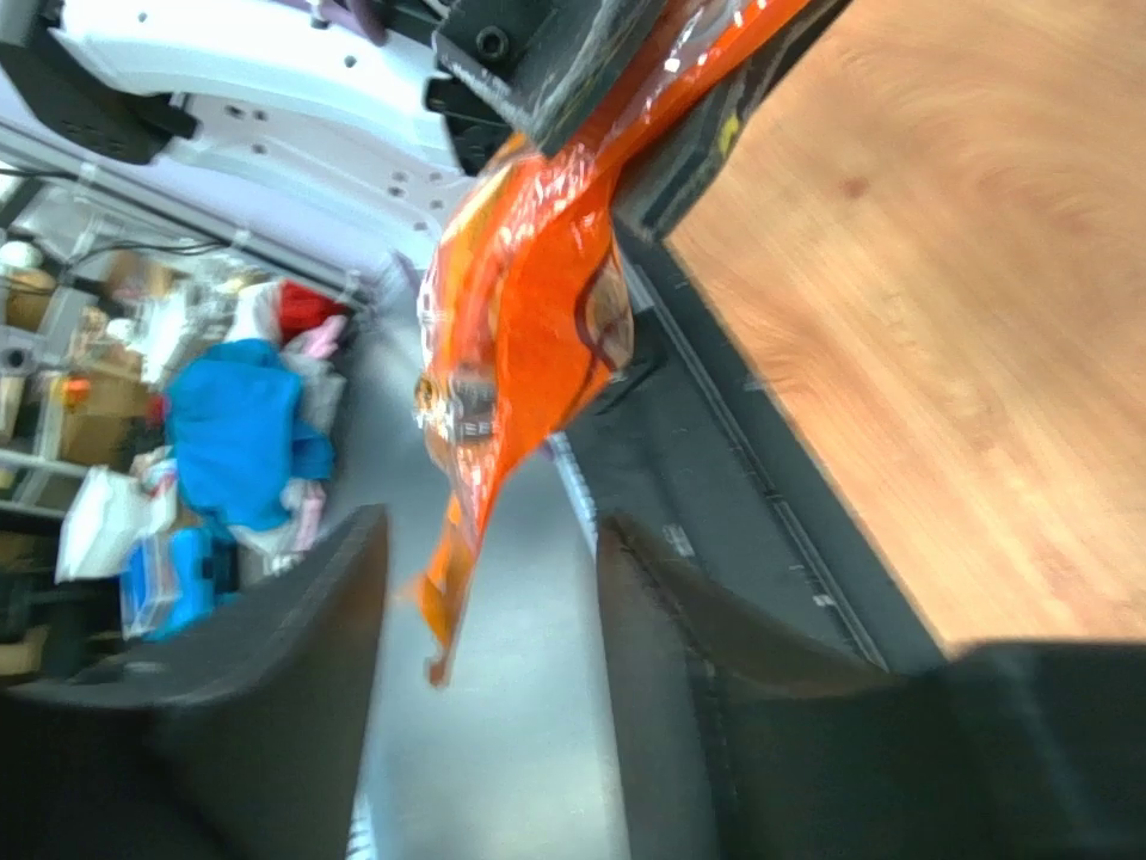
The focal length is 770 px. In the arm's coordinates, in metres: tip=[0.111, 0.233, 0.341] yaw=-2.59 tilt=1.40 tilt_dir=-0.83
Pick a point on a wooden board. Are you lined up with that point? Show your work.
Wooden board: pixel (968, 243)
Going straight down, the gripper lands at: (1024, 668)
Error right in the image ≈ 0.031 m (measured parallel to the ground, though from here the point appears left of the landing spot)
Error up in the image ≈ 0.223 m
Image right, in the arm's axes = (cos(yaw), sin(yaw)) = (cos(-2.59), sin(-2.59)) = (-0.852, -0.524)
Image up, in the arm's axes = (-sin(yaw), cos(yaw)) = (0.524, -0.852)
Move = error right × image right + error up × image up = 0.031 × (-0.852, -0.524) + 0.223 × (0.524, -0.852) = (0.090, -0.206) m
New position = tip + move = (0.111, 0.233) + (0.090, -0.206) = (0.201, 0.027) m
Distance to move = √(0.090² + (-0.206)²) = 0.225 m
Lined up (within 0.02 m)? 0.225 ≥ 0.02, so no
